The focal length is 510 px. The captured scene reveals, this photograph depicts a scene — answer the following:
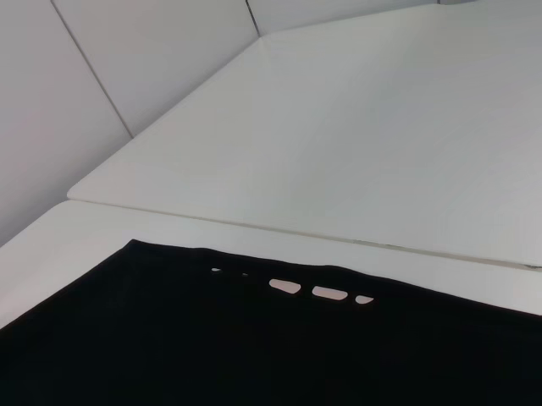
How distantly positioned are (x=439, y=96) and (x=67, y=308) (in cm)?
49.7

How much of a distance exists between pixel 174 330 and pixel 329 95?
1.474ft

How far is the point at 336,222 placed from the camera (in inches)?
19.89

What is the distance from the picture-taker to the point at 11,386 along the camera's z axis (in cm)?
47.9

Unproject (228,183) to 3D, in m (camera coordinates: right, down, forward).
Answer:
(-0.062, -0.026, 0.658)

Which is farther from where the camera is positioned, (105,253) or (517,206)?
(105,253)

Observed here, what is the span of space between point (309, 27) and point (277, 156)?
1.773 feet

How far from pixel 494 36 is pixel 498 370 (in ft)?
1.82

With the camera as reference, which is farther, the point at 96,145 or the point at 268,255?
the point at 96,145

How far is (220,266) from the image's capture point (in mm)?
512

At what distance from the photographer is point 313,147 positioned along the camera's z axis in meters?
0.65

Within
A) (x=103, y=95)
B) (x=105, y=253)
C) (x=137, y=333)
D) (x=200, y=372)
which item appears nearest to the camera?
(x=200, y=372)

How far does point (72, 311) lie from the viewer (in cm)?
53.9

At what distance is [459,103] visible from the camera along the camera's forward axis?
0.61 meters

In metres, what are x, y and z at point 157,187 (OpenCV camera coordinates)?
(-0.169, -0.024, 0.730)

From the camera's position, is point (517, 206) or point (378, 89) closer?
point (517, 206)

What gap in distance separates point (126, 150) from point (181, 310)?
1.644ft

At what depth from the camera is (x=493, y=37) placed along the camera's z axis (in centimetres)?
72.3

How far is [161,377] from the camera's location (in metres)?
0.42

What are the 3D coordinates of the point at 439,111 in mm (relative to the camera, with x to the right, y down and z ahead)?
(194, -110, 610)

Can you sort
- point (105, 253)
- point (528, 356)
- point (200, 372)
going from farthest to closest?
1. point (105, 253)
2. point (200, 372)
3. point (528, 356)

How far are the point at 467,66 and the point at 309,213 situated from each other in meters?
0.32

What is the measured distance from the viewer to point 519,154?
1.600ft
